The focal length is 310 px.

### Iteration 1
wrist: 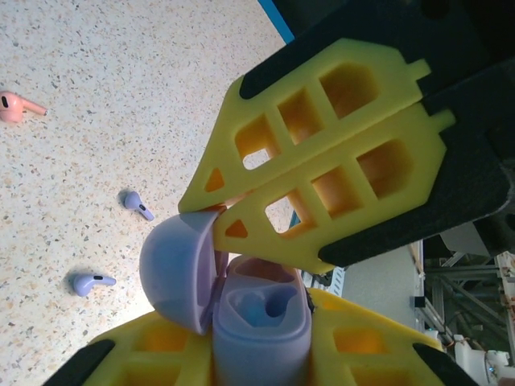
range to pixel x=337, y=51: 7 cm
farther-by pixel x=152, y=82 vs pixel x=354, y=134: 26 cm
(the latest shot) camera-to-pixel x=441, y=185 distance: 6 cm
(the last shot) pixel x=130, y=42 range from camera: 32 cm

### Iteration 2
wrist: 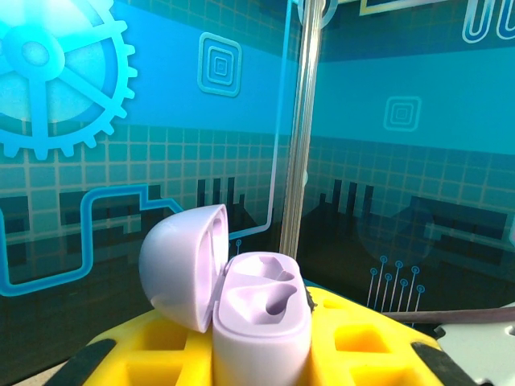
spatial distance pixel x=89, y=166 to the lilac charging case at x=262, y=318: 52 cm
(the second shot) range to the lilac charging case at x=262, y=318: 7 cm
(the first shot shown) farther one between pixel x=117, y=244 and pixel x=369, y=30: Pixel x=117, y=244

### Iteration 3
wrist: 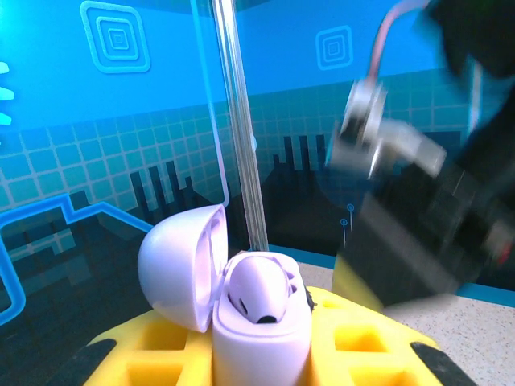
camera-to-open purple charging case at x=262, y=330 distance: 6 cm
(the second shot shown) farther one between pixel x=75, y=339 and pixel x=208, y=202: Pixel x=208, y=202

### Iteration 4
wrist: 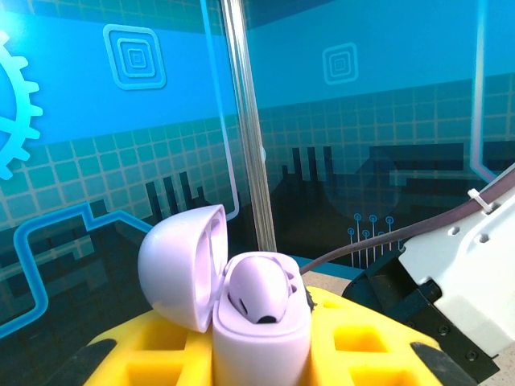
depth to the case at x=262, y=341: 6 cm

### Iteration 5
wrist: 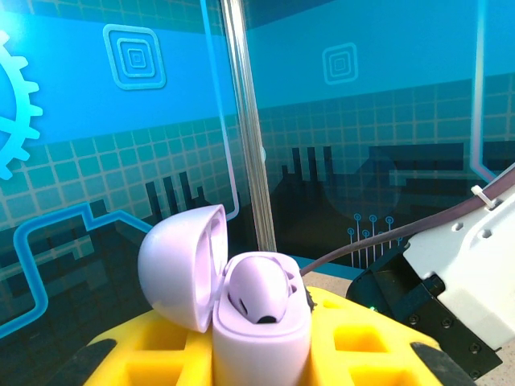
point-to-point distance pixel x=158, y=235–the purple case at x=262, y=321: 3 cm
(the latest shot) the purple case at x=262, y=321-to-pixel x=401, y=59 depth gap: 53 cm
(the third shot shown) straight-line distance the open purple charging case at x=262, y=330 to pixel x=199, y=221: 3 cm
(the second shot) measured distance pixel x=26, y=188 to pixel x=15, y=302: 17 cm
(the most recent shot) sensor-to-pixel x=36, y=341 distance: 49 cm
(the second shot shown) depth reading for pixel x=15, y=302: 46 cm
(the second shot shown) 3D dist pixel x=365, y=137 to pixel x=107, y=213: 59 cm
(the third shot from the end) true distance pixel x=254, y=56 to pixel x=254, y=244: 50 cm
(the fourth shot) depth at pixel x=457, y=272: 16 cm
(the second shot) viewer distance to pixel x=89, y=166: 51 cm
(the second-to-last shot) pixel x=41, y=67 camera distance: 48 cm
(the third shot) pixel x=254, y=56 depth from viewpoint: 74 cm
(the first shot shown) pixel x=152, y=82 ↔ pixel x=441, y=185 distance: 33 cm
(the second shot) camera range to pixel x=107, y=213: 54 cm
